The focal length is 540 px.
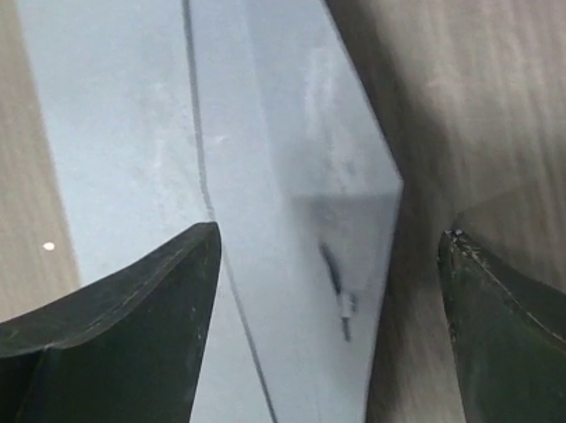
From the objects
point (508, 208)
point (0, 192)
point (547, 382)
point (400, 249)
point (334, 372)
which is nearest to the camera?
point (547, 382)

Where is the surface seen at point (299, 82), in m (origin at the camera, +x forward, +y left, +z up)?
(0.159, -0.005, 0.038)

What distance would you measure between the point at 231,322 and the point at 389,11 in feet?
0.396

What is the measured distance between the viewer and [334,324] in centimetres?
16.8

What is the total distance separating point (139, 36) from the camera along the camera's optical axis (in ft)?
0.634

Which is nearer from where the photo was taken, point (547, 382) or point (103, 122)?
point (547, 382)

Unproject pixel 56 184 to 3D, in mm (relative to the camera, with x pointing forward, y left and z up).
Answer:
(239, 96, 12)

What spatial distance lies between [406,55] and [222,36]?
2.48 inches

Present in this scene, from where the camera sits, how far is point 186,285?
125 mm

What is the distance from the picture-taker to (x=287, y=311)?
186 millimetres

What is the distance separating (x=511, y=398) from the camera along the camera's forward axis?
0.294 feet

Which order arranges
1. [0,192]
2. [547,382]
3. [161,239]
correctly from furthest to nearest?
[0,192] > [161,239] > [547,382]

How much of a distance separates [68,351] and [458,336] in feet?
0.287

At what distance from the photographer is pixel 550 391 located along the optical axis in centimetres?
7.3

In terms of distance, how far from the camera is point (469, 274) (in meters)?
0.116

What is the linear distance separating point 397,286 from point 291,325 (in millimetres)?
43

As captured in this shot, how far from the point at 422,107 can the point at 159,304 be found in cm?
8.5

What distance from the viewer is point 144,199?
0.211m

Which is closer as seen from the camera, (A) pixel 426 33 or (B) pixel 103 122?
(A) pixel 426 33

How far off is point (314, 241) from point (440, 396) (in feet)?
0.198

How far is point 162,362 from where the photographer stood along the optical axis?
110mm

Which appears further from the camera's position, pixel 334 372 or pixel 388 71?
pixel 334 372

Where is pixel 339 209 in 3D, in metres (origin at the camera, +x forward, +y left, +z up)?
(0.150, -0.016, 0.001)
